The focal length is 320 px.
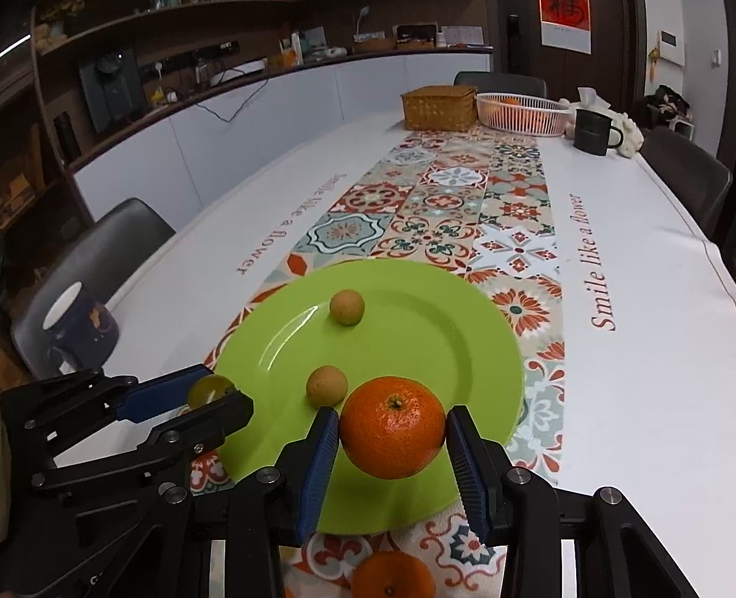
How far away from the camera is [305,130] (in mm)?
1495

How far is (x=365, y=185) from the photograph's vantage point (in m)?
0.48

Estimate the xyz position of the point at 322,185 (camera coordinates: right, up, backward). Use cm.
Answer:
(-7.7, 19.0, -51.2)

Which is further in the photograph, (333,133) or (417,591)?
(333,133)

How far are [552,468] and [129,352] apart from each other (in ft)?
1.38

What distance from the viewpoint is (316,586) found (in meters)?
0.12

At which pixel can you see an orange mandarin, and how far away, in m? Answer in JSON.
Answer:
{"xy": [394, 426], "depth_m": 0.105}

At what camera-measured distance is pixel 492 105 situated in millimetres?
643

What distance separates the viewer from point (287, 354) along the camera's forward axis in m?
0.24

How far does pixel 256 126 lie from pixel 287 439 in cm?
138.5

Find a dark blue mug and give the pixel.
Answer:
[79, 329]

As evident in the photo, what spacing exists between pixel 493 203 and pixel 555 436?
31.0 cm

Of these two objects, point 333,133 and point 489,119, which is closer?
point 489,119

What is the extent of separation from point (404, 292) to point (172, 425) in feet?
0.65

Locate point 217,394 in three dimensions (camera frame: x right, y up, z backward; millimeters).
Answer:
(-77, -47, -145)

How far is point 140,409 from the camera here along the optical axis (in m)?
0.12

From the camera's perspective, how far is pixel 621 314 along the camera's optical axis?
8.74 inches

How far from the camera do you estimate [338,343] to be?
24.5 centimetres

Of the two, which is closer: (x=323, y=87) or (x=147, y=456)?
(x=147, y=456)
